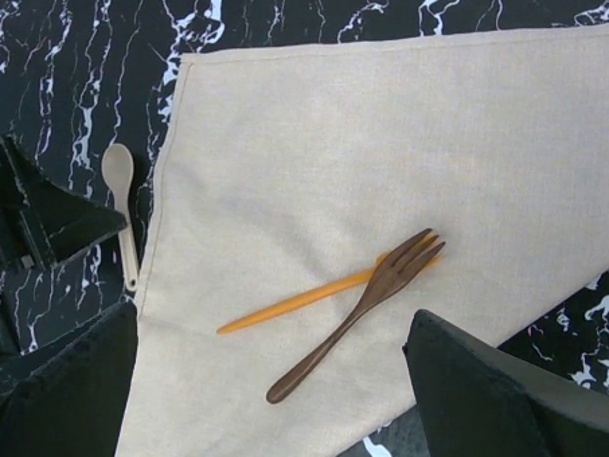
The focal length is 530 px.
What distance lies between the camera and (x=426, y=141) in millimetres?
374

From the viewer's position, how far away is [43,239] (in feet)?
1.15

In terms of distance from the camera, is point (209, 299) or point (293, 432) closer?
point (293, 432)

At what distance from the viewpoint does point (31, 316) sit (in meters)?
0.48

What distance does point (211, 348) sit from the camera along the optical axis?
0.40m

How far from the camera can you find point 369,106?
15.56 inches

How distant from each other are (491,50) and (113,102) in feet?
1.09

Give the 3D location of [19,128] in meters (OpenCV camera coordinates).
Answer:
(-0.300, -0.106, 0.539)

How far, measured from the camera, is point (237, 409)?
0.38m

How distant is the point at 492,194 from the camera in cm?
35.0

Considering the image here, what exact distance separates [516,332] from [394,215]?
108 millimetres

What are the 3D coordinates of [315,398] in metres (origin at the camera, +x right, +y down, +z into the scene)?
(0.007, 0.118, 0.361)

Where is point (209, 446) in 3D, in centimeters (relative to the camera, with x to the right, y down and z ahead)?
(-7.2, 16.4, 38.5)

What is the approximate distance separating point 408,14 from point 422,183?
133mm

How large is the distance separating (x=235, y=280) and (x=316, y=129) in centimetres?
13.1

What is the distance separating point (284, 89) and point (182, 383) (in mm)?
247

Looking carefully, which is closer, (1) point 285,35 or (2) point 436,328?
(2) point 436,328

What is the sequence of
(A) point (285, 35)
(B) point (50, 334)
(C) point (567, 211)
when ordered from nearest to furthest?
(C) point (567, 211)
(A) point (285, 35)
(B) point (50, 334)

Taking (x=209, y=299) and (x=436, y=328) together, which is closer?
(x=436, y=328)

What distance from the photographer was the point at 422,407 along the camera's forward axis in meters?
0.14

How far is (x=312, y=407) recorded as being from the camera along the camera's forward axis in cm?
35.9

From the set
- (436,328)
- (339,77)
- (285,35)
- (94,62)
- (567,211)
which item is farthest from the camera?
(94,62)

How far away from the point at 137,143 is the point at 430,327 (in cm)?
40.4
